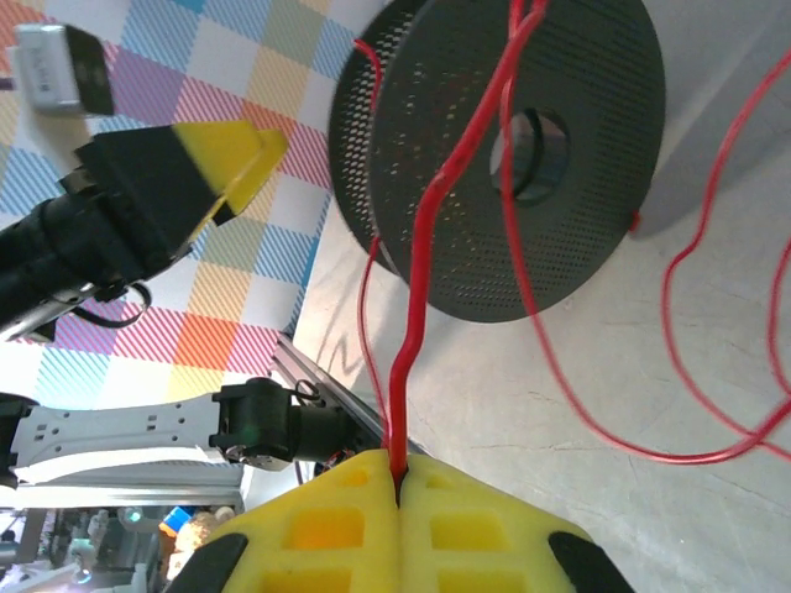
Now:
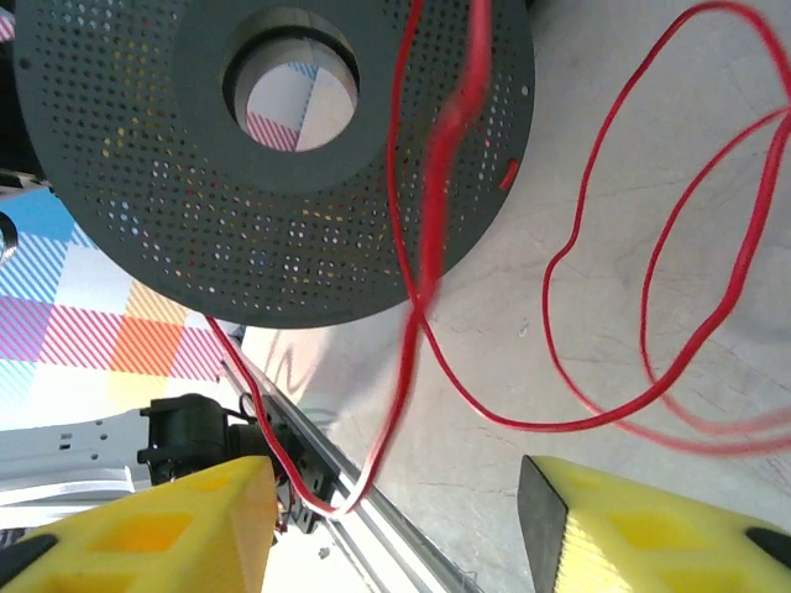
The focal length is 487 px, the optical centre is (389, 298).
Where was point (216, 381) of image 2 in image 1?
[268, 374]
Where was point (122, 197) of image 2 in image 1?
moved
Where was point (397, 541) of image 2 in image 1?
hidden
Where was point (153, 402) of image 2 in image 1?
[223, 388]
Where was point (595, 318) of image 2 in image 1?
[634, 287]
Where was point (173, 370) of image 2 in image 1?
[229, 363]
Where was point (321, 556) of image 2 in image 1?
hidden
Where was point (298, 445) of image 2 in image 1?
[354, 424]
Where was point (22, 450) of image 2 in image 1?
[117, 420]
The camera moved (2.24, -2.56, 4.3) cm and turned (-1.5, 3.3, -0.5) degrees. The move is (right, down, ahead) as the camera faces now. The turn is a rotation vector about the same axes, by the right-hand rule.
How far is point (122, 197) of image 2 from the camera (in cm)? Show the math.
Same point in image 1: it moved, so can't triangulate
Depth ≈ 18.3 cm
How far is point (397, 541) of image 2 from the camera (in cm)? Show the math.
Same point in image 1: hidden, so can't triangulate
Depth ≈ 37.3 cm
